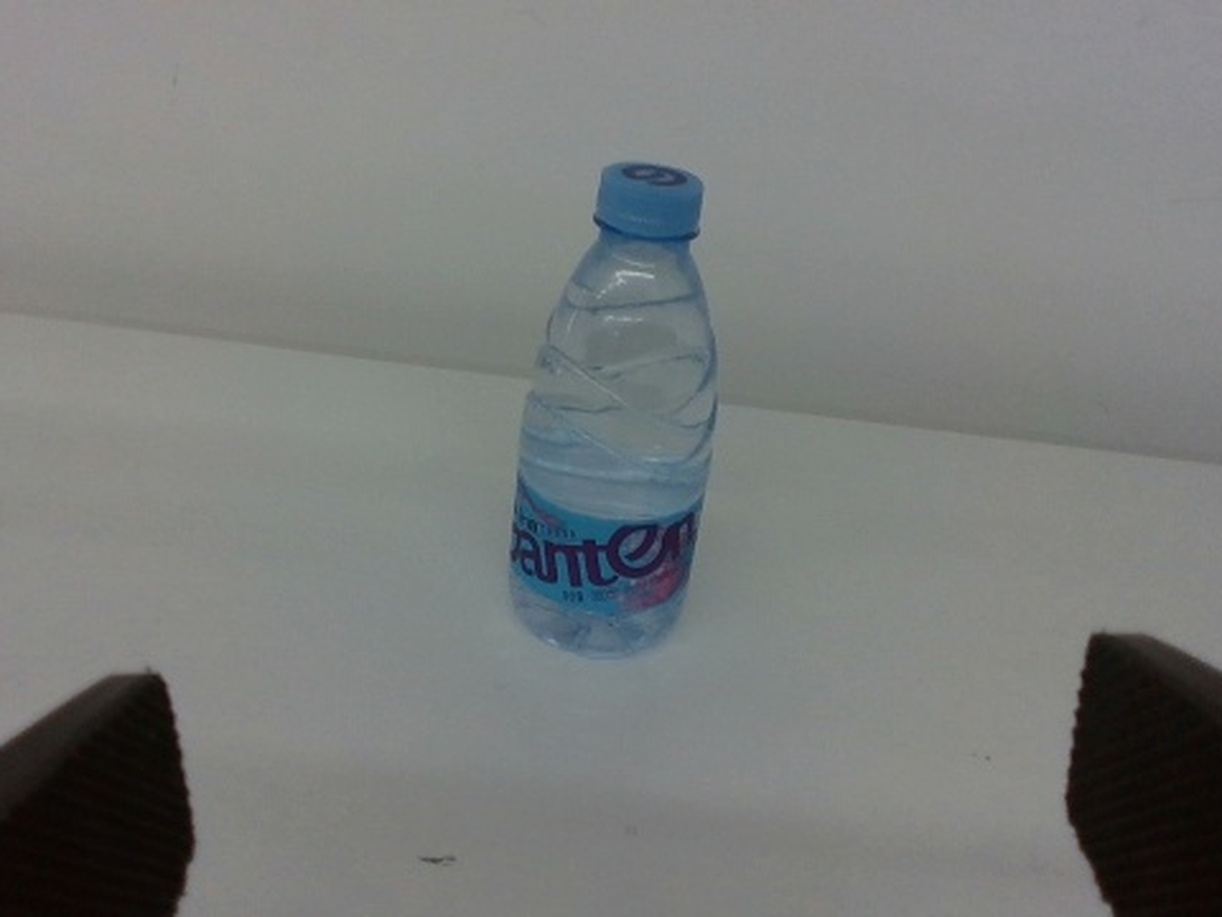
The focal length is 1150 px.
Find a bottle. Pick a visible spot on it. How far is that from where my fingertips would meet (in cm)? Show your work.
Where the fingertips would meet: pixel (640, 774), depth ≈ 11.9 cm
Bottle: pixel (619, 416), depth ≈ 34.6 cm
Ahead = object depth − fingertip depth = 34.6 − 11.9 = 22.7 cm
Right of the fingertips ≈ 0.8 cm
Down from the fingertips ≈ -4.6 cm
Total distance = √(ahead² + right² + down²) = √(22.7² + 0.8² + (-4.6)²) = 23.2 cm
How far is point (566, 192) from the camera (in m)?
0.614
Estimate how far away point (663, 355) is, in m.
0.341
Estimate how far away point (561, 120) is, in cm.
59.5
